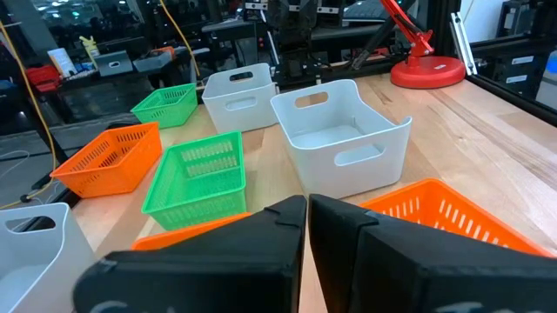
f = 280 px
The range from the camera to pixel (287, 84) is 71.9 centimeters.
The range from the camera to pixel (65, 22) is 274.0 centimeters.
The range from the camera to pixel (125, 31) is 280.6 centimeters.
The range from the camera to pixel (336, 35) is 89.7 centimeters.
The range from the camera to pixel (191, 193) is 45.4 centimeters.
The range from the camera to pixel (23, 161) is 287.9 centimeters.
